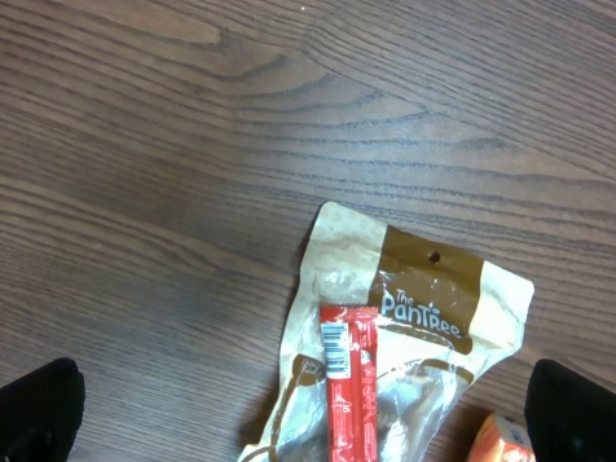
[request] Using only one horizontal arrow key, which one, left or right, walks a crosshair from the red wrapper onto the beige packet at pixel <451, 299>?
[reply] right
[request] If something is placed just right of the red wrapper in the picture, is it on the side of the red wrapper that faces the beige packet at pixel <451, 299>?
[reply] yes
